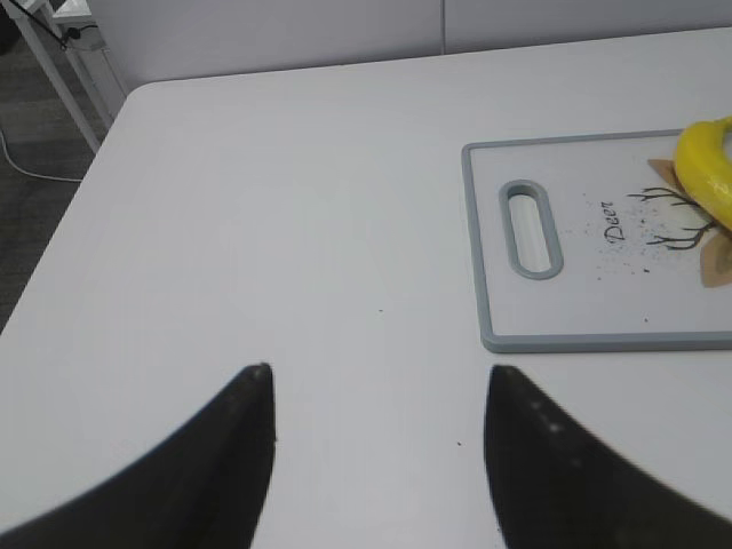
> Q: how far are the fingertips from the banana? Report lengths in metres. Answer in a sentence.
The banana is 0.426 m away.
> How far laterally do the gripper fingers have to travel to be aligned with the handle? Report lengths in metres. Tell me briefly.
For the handle: 0.131 m to the right.
> remaining fingertip advance to the board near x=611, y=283? Report lengths in metres. Tell me briefly.
0.283 m in the pointing direction.
